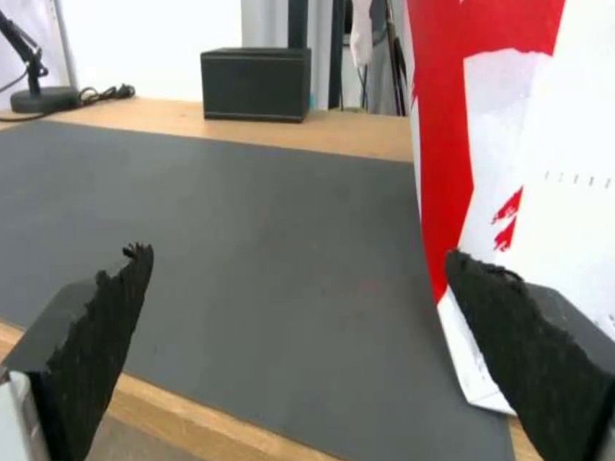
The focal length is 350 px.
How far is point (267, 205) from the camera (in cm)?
42.5
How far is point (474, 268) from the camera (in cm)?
11.1
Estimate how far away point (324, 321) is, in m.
0.276
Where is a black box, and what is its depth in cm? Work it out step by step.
Position in the image: (248, 83)
Edge pixels: (202, 85), (309, 85)
Apparent size = 309 - 202 = 107 px
True size ≈ 20.9 cm
Depth = focal length * true size / apparent size = 350 * 20.9 / 107 = 68.4 cm
